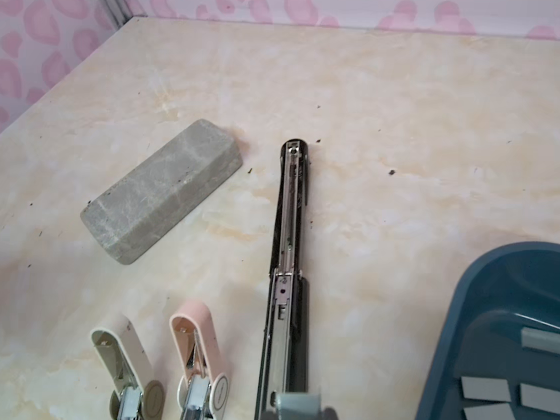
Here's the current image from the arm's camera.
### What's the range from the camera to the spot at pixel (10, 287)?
35.0 cm

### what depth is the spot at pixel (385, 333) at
23.8 cm

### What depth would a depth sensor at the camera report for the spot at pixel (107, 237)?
31.2 cm

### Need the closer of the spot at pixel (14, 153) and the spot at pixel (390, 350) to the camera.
The spot at pixel (390, 350)

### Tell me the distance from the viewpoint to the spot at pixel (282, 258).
26.5 cm

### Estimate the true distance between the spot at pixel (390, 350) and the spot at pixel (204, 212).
21.7 cm

